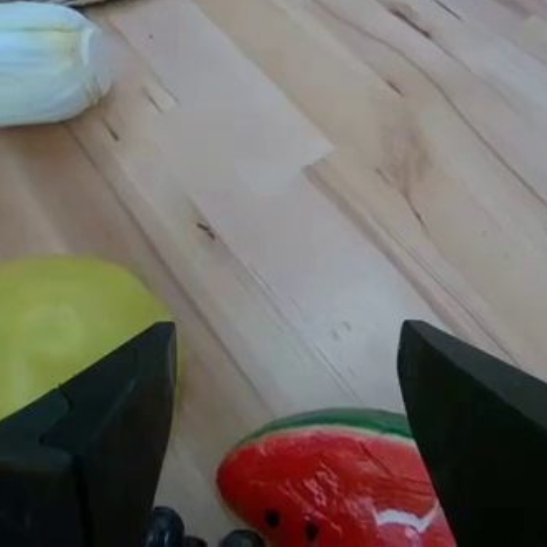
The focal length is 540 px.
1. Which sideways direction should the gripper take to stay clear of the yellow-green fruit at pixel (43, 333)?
Right.
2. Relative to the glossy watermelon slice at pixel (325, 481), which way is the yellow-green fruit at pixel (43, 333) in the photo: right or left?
Left.
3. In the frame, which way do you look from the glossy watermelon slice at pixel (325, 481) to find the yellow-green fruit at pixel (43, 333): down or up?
Up.
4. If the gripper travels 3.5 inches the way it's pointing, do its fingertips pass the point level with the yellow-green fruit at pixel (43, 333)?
Yes.
